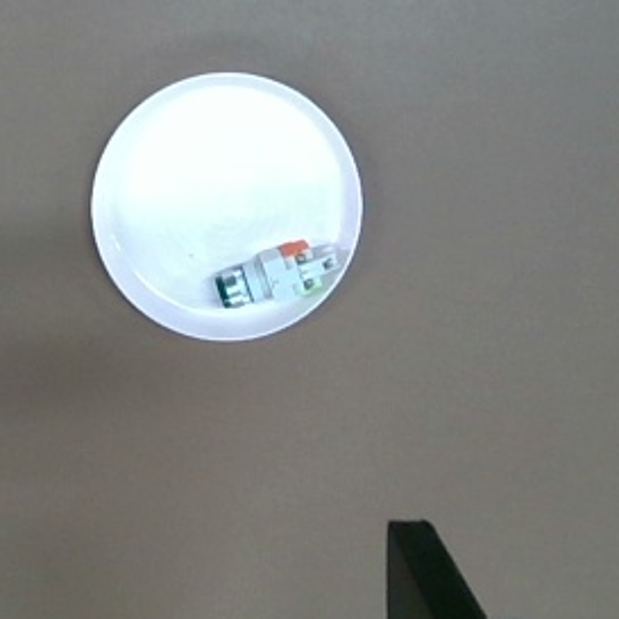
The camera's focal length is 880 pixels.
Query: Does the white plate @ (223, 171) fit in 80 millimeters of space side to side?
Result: No
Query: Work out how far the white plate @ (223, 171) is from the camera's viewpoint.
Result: Depth: 609 millimeters.
